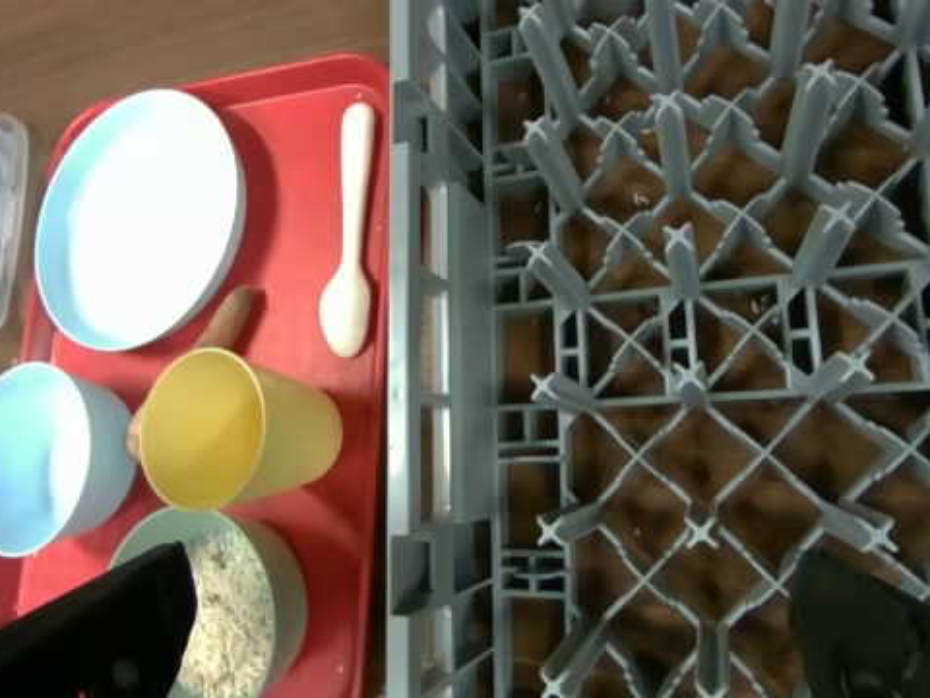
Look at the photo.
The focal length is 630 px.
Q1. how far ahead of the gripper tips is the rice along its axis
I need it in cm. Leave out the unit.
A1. 17.6

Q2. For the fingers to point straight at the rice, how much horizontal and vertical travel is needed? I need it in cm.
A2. left by 14.9, down by 23.0

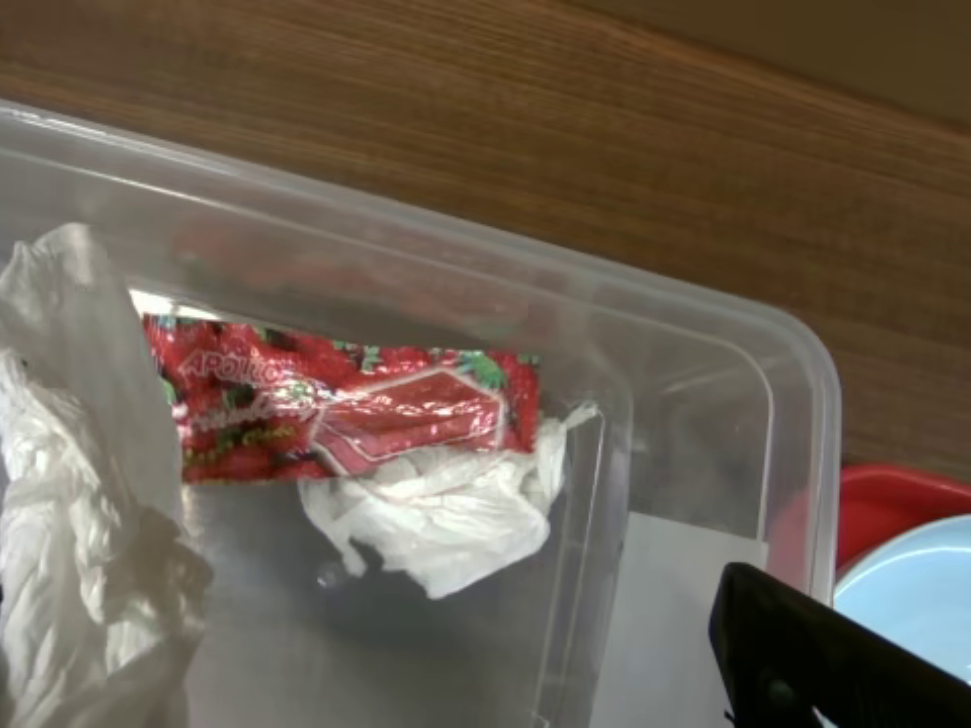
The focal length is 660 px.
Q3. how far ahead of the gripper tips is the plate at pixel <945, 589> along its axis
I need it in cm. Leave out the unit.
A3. 11.0

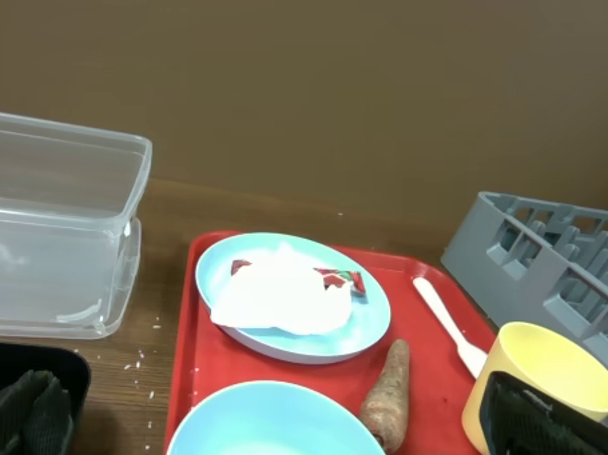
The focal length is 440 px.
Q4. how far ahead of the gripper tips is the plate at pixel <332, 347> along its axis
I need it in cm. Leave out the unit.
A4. 21.9

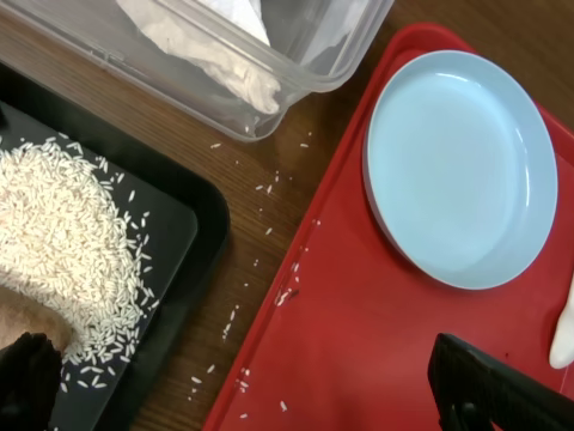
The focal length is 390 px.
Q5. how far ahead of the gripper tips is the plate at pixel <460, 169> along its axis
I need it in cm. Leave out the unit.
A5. 23.0

